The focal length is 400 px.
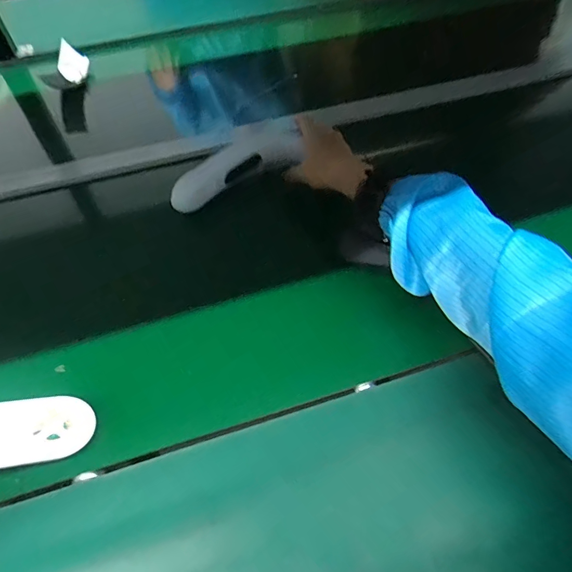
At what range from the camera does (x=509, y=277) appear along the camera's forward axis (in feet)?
0.892

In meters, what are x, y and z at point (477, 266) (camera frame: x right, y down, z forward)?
(0.138, -0.013, 0.292)

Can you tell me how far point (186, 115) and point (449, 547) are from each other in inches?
51.78

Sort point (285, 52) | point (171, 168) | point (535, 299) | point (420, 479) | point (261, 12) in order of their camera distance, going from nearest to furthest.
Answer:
point (535, 299)
point (420, 479)
point (171, 168)
point (261, 12)
point (285, 52)

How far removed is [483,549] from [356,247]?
0.280 meters

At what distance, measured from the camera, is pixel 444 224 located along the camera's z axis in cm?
31.6

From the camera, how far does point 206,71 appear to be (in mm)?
1166

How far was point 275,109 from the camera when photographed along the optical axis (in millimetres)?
1319

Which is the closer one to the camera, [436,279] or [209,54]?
[436,279]

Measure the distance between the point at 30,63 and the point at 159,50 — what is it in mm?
469

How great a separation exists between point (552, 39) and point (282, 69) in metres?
0.708

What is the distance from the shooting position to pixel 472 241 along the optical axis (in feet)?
0.974

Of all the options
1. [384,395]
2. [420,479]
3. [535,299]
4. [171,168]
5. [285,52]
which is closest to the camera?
[535,299]

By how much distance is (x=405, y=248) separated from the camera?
34.0 cm

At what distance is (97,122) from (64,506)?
1293 millimetres

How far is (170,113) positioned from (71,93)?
655 mm

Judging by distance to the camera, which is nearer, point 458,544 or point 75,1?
point 458,544

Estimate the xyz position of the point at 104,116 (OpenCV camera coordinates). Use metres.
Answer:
(-0.575, -0.536, 1.290)

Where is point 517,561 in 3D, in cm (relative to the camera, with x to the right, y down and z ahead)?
(15.7, 18.7, 26.4)

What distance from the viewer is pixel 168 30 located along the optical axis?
44.52 inches

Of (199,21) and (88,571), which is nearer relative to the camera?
(88,571)

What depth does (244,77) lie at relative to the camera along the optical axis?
121.3 centimetres

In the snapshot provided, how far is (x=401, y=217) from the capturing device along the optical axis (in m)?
0.343
